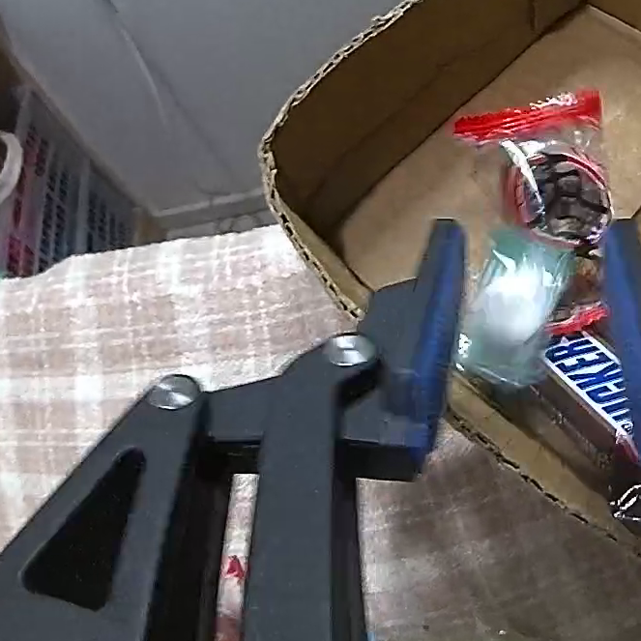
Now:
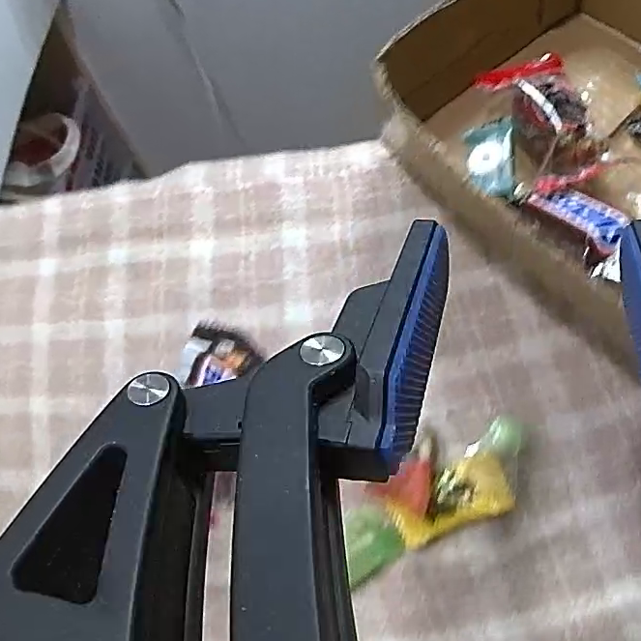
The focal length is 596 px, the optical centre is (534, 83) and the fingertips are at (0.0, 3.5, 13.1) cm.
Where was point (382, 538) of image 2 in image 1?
out of view
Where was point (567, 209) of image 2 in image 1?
[582, 365]
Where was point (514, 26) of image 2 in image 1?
[495, 37]
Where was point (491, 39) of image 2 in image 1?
[463, 59]
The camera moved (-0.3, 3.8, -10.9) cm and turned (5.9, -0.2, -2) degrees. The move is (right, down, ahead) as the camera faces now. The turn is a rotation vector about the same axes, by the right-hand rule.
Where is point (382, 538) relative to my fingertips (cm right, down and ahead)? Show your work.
Match in image 1: out of view, so can't triangulate
Depth by eye ≈ 17.1 cm
Right of the camera ≈ -5.7 cm
Down from the camera ≈ 17.2 cm
From the fingertips = (right, down, depth) - fingertips = (-5.7, 17.2, 17.1) - (0.0, 3.5, 13.1) = (-5.7, 13.7, 4.0) cm
Between the fingers? no
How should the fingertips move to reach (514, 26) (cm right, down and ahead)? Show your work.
Match in image 1: (495, 37)
Lens distortion: small
Corrected for the turn = (495, 37) rotated by (-5.9, 0.2, 2) degrees = (498, 97)
Parallax in y = 97 - 26 = 71 px
Pixels from centre = 97 - 83 = 14 px
Depth = (focal length * move down - pixels from centre * move ahead) / parallax = (596 * 3.8 - 14 * (-10.9)) / 71 = (2264.8 - (-152.6)) / 71 = 2417.4 / 71 = 34.0 cm
Right of the camera = (x - centre x) * depth / focal length = (514 - 534) * 34.0 / 596 = -1.1 cm
Down from the camera = (y - centre y) * depth / focal length = (26 - 83) * 34.0 / 596 = -3.3 cm
From the fingertips = (right, down, depth) - fingertips = (-1.1, -3.3, 34.0) - (0.0, 3.5, 13.1) = (-1.1, -6.8, 20.9) cm
Between the fingers? no
